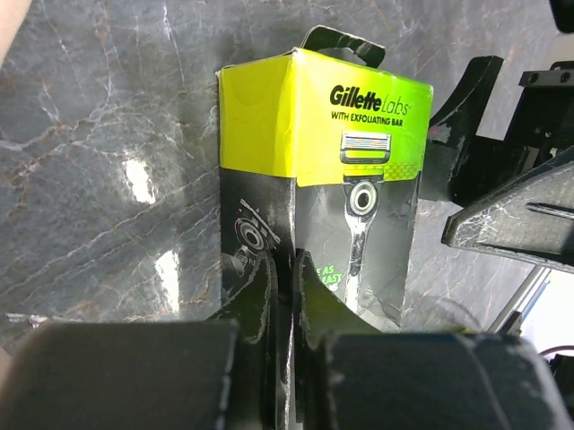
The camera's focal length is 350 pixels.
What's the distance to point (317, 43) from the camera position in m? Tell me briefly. About 0.187 m from the camera.
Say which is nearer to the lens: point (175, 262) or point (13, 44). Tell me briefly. Closer: point (13, 44)
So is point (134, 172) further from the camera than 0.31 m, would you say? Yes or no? No.
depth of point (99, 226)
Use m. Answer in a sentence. The depth is 0.137 m.
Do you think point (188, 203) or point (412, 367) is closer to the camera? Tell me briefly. Point (412, 367), by the look of it.
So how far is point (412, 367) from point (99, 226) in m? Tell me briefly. Roughly 0.136 m in a straight line.
